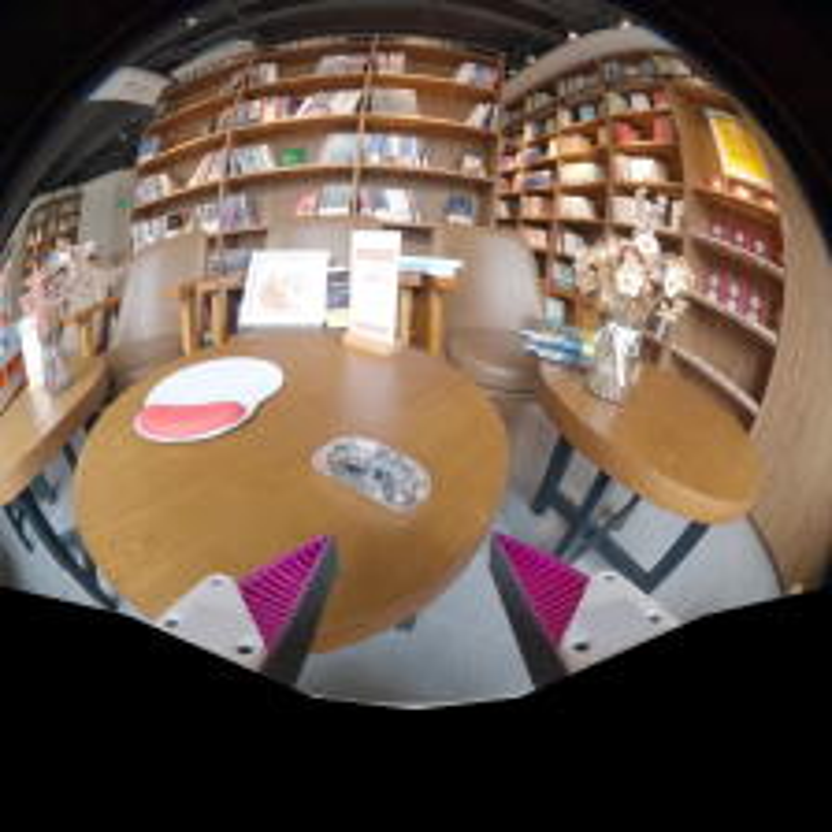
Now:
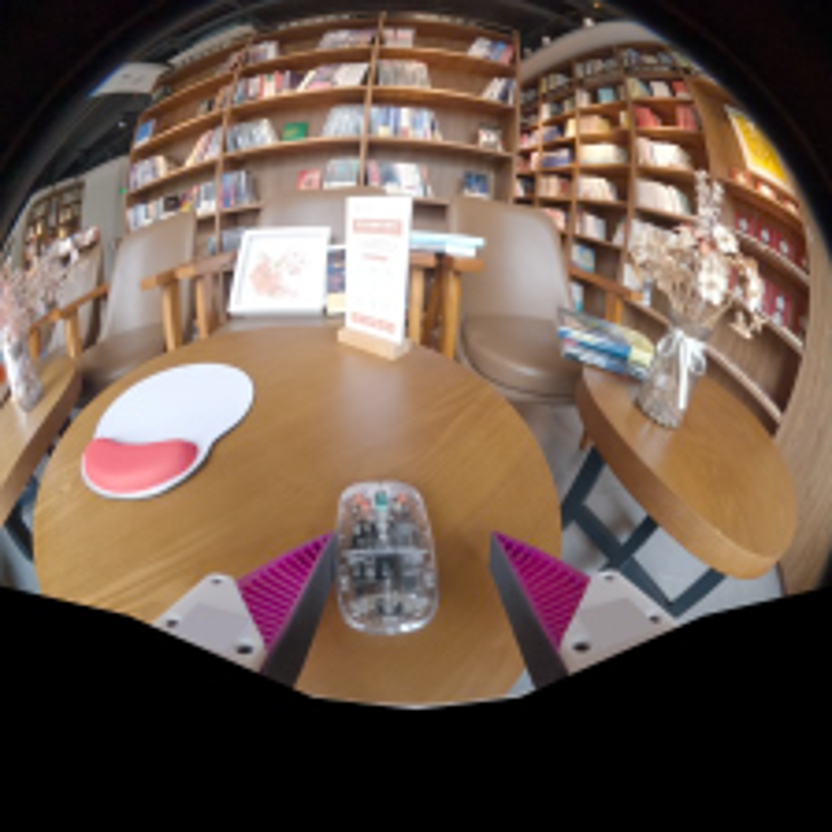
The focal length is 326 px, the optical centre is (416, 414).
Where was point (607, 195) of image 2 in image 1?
[585, 212]
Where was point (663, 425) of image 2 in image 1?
[606, 400]
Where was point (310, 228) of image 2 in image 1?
[312, 251]
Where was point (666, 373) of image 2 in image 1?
[605, 358]
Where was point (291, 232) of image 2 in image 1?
[295, 255]
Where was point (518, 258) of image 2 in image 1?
[495, 277]
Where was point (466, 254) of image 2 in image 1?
[446, 275]
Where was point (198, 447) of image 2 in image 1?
[246, 406]
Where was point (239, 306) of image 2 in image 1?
[249, 319]
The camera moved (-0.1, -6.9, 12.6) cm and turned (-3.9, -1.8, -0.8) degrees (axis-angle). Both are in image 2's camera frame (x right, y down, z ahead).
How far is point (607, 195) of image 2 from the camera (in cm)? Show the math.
In image 1: (585, 212)
Lens distortion: too large to triangulate
Estimated depth ~ 184.0 cm
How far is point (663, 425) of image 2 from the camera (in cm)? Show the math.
In image 1: (606, 400)
Lens distortion: too large to triangulate
Estimated depth ~ 37.3 cm
